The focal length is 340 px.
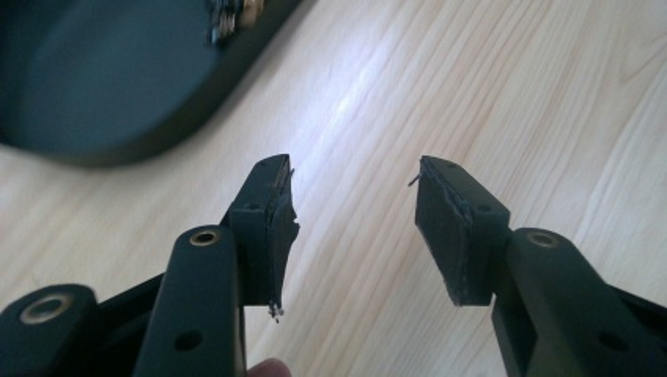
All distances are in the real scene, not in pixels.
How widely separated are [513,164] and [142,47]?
0.717ft

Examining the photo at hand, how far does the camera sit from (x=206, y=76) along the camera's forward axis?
0.164 m

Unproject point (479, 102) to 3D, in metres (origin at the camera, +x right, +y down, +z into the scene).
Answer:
(0.080, -0.048, 0.188)

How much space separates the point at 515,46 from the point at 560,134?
2.24 inches

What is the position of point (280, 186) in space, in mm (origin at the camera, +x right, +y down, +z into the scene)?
(-14, -1, 93)

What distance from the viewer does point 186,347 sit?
0.171 ft

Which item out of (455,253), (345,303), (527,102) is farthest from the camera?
(527,102)

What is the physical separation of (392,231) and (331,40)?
0.115 m

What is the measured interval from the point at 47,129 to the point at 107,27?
0.069 metres

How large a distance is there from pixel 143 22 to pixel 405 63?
0.155 metres

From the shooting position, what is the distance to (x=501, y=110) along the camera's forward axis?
0.614ft

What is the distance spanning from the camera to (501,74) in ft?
0.628

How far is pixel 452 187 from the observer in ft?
0.293

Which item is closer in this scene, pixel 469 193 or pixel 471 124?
pixel 469 193

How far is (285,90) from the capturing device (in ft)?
0.627

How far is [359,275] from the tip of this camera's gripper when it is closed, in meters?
0.072

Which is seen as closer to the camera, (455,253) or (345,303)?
(455,253)

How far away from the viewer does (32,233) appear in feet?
0.577

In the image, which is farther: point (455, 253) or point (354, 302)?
point (354, 302)

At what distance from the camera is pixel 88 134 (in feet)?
0.608

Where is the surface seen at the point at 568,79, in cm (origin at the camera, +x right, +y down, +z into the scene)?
(13.2, -6.2, 19.1)

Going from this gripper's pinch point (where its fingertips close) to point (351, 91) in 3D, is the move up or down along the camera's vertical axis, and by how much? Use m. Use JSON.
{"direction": "up", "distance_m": 0.056}

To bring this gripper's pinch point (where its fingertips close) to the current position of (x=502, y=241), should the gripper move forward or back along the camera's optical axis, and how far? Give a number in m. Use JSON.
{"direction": "back", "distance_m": 0.033}

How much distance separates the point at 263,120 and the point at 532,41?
0.161 meters

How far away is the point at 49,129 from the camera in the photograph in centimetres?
18.6

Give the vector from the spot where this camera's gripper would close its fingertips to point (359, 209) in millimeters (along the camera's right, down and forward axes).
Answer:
(3, 9, 65)

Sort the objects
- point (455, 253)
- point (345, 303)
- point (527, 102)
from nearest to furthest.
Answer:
point (455, 253) < point (345, 303) < point (527, 102)
